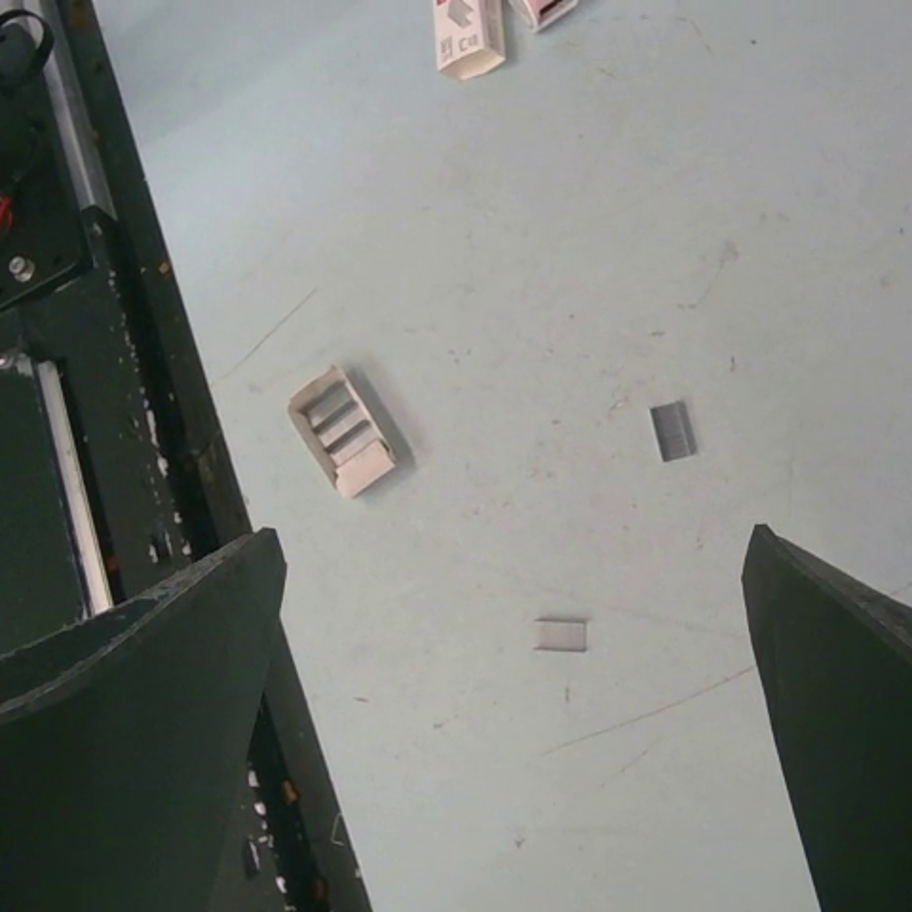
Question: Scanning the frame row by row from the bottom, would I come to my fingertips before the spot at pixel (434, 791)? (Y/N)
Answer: N

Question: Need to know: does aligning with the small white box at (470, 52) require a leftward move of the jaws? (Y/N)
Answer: Y

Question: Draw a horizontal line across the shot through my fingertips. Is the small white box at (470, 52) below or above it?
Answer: above

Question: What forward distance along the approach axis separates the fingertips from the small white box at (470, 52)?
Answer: 352 millimeters

